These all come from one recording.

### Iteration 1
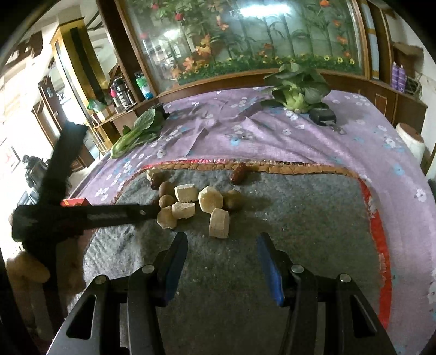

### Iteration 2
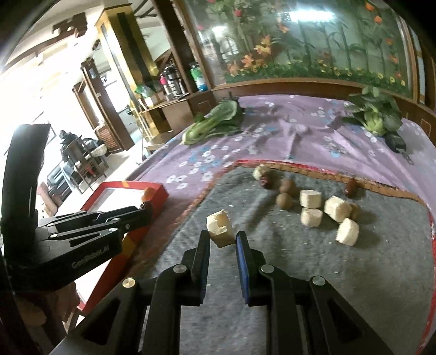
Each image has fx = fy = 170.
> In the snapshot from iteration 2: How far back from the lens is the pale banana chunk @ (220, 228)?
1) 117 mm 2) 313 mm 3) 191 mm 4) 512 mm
1
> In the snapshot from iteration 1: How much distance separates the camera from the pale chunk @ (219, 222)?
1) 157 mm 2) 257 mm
1
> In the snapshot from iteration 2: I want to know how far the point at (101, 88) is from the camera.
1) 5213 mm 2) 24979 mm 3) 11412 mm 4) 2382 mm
4
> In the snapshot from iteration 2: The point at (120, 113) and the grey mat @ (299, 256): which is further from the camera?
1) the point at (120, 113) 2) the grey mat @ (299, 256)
1
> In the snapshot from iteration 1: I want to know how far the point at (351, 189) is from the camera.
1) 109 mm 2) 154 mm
2
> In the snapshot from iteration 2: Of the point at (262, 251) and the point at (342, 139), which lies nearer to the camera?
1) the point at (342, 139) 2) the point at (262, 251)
2
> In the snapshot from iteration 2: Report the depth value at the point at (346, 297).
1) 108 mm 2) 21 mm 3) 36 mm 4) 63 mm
1
